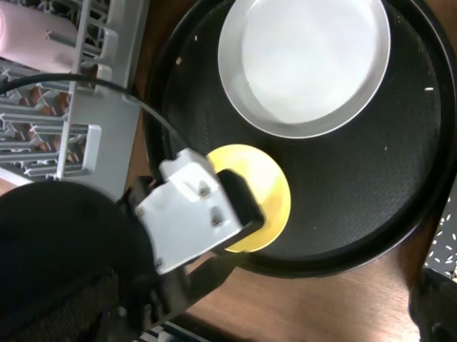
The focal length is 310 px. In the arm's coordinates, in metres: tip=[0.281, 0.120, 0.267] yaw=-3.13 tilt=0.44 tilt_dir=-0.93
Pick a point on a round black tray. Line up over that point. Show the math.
Round black tray: at (367, 172)
Where the gripper would land: (328, 183)
Offset right in the picture ~ 0.043 m
Offset up in the picture ~ 0.014 m
Picture right, in the arm's axes = (cos(yaw), sin(yaw)) = (cos(-3.13), sin(-3.13)) = (-1.000, -0.012)
Picture up, in the arm's axes = (-sin(yaw), cos(yaw)) = (0.012, -1.000)
Move = offset right * picture right + offset up * picture up = 0.043 * (-1.000, -0.012) + 0.014 * (0.012, -1.000) = (-0.043, -0.015) m
New position = tip + move = (0.281, 0.120) + (-0.043, -0.015) = (0.238, 0.105) m
Length of the move = sqrt((-0.043)**2 + (-0.015)**2) = 0.046 m
Already lined up (within 0.02 m)? 0.046 >= 0.02, so no
